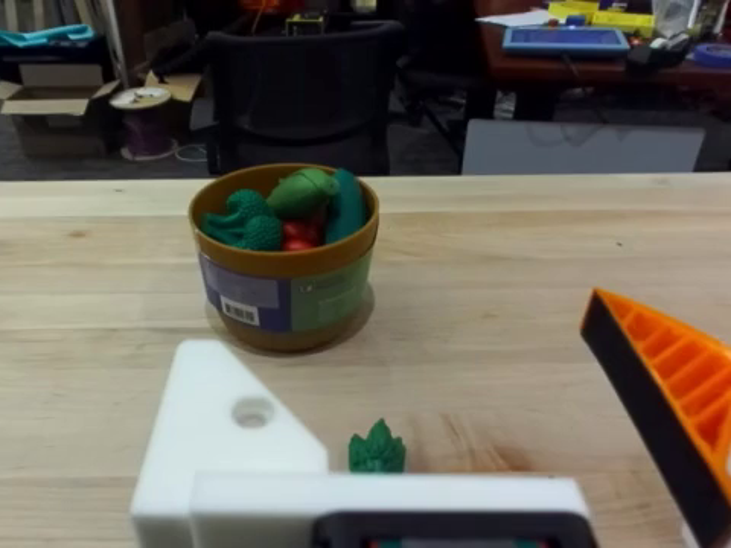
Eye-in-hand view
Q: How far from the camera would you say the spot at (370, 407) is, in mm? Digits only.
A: 380
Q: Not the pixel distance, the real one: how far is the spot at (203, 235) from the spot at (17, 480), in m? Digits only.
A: 0.188
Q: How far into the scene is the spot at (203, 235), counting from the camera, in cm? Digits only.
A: 36.7
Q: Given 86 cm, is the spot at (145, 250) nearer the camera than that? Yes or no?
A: Yes
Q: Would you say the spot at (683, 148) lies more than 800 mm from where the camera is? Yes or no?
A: Yes
